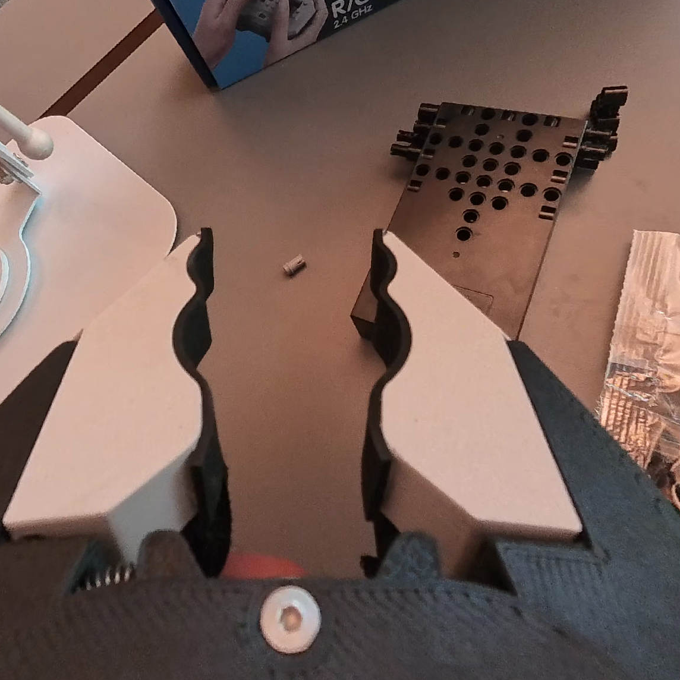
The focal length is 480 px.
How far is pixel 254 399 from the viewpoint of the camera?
8.00 inches

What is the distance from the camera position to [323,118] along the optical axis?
241mm

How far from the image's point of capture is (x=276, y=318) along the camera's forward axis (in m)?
0.212

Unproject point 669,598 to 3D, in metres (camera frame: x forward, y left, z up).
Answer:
(0.062, -0.036, -0.028)

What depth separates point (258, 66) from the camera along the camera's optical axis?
0.257 m

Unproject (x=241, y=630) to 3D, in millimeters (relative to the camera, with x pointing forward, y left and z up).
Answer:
(51, 11, -29)

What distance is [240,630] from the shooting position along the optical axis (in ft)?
0.168

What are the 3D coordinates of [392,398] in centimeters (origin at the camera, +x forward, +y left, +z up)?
(8.2, -0.8, -0.9)

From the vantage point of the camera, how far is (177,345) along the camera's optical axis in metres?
0.089

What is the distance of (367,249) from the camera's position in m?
0.214

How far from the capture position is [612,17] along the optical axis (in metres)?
0.224

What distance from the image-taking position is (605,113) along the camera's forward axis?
0.198 m
